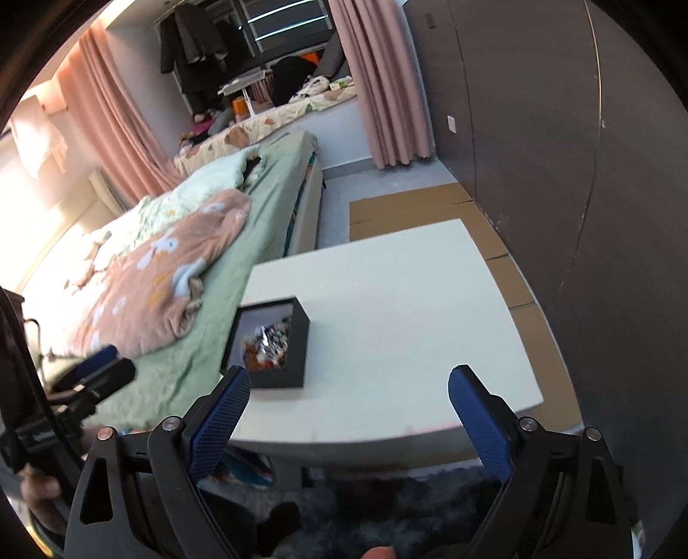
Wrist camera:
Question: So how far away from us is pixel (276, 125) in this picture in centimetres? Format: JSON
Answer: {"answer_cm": 149.6}

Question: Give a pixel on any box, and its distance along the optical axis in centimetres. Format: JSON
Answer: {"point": [275, 344], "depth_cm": 36.2}

